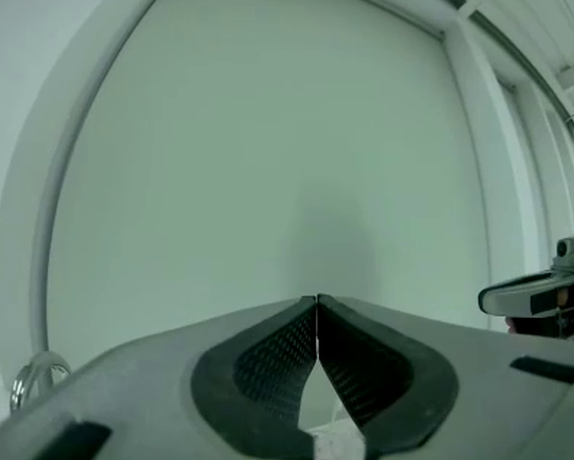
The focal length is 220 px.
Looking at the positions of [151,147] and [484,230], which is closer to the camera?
[151,147]

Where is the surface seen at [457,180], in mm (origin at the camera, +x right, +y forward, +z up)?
(701, 733, 179)

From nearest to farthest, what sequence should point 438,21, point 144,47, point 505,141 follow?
point 144,47 → point 505,141 → point 438,21

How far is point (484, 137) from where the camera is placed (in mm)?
749

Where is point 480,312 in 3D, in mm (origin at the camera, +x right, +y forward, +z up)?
(792, 719, -387)

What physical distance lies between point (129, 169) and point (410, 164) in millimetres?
853

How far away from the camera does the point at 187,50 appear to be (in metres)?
0.511

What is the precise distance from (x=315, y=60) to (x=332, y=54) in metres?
0.094

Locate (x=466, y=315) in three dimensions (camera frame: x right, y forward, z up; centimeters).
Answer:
(67.9, 69.1, -36.5)

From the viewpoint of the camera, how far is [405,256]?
62.9 cm

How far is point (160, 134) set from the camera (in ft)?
1.599

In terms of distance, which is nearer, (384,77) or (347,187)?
(347,187)

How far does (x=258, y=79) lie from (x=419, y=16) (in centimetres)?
120.5

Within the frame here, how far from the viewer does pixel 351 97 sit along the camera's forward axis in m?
0.632

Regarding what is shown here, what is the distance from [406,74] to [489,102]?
0.476 meters

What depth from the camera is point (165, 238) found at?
48.2cm

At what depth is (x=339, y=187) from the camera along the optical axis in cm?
59.2

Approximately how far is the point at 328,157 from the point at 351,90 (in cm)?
29.4

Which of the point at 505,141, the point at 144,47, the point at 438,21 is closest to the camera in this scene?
the point at 144,47

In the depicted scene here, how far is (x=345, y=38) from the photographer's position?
0.659 meters

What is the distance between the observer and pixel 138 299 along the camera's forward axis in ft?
1.504

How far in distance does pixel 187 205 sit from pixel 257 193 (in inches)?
6.67

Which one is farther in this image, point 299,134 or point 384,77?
point 384,77
